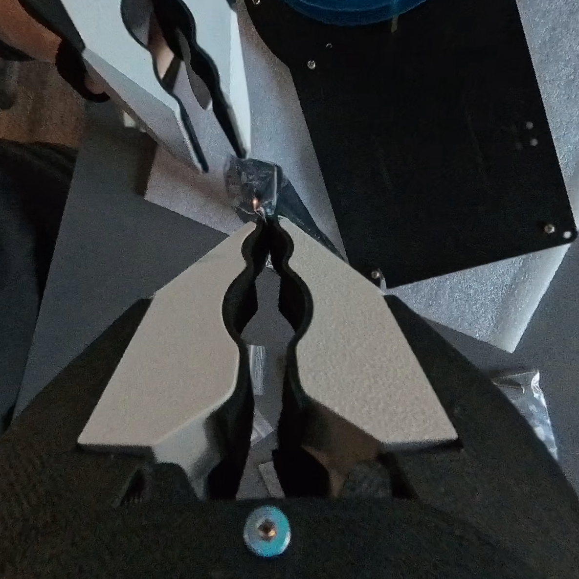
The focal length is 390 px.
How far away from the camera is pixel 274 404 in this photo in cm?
31.3

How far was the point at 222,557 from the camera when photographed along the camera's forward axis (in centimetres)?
5.0

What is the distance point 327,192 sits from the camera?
25.8 centimetres

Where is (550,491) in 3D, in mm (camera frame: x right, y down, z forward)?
(38, 29, 63)

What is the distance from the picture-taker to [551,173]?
229 millimetres

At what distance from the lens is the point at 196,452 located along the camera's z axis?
7.0cm

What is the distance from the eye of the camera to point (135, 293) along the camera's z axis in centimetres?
31.9

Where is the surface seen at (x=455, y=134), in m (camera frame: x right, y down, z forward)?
(0.099, -0.095, 0.234)

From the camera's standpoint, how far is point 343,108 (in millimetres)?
243

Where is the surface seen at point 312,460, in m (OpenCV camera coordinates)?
(0.016, 0.125, 0.310)

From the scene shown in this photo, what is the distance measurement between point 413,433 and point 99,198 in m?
0.310

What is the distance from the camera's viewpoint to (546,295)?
252 mm

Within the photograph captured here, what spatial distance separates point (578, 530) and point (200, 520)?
0.051 metres

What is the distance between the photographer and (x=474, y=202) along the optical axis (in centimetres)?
24.1
